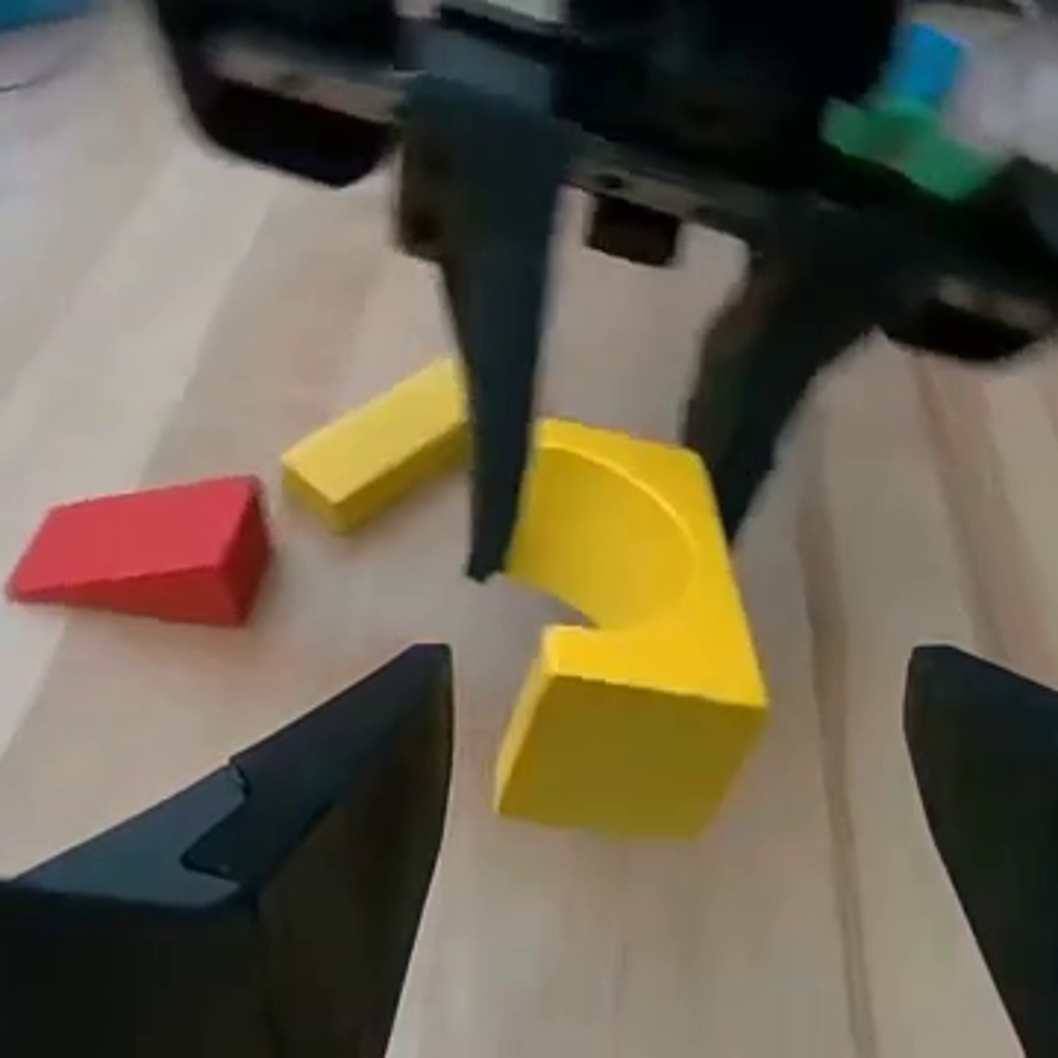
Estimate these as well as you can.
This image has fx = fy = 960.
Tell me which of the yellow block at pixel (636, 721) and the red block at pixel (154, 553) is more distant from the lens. the red block
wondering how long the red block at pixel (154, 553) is approx. 0.062 m
